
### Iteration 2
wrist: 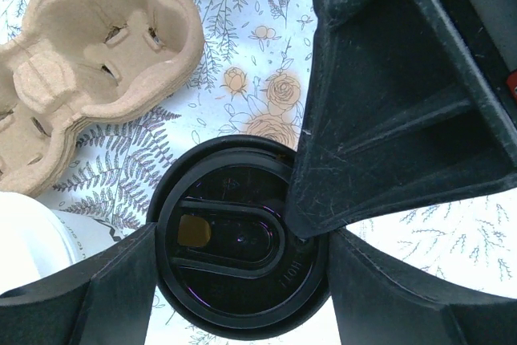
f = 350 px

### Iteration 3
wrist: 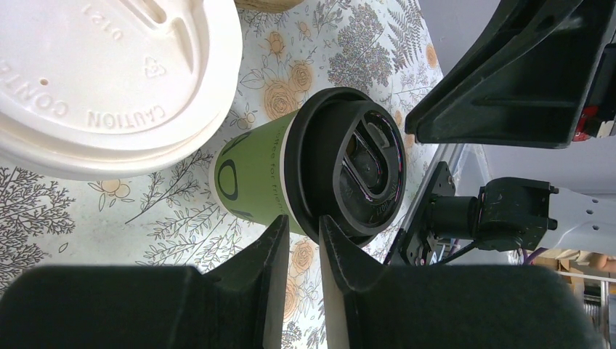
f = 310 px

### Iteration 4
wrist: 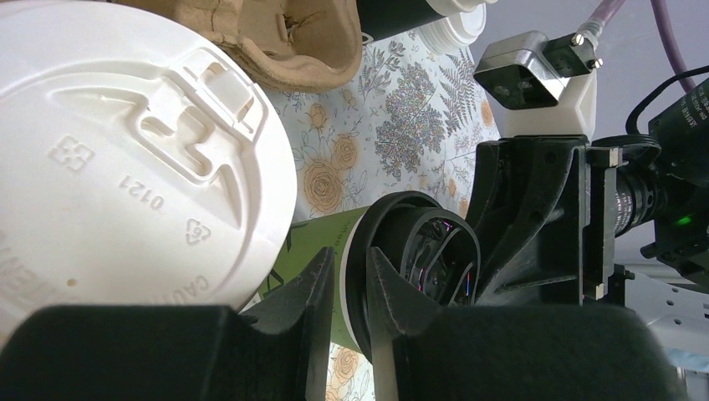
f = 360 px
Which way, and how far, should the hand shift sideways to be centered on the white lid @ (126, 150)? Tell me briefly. 5.1 cm left, more or less.

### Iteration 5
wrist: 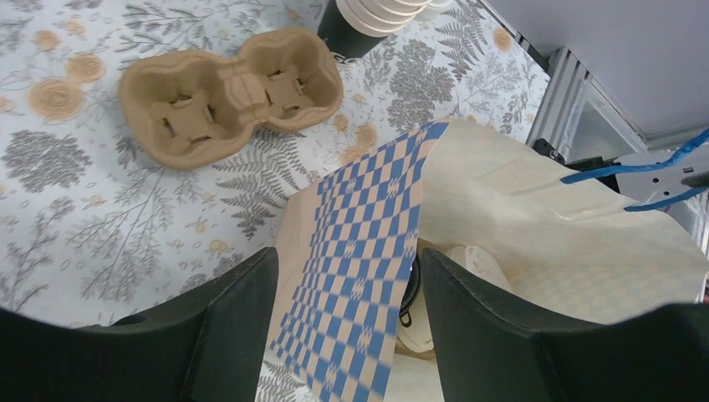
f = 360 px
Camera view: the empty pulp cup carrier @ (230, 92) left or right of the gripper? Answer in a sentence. For the empty pulp cup carrier @ (230, 92), it's left.
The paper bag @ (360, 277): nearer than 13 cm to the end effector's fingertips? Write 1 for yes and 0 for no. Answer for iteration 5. 1
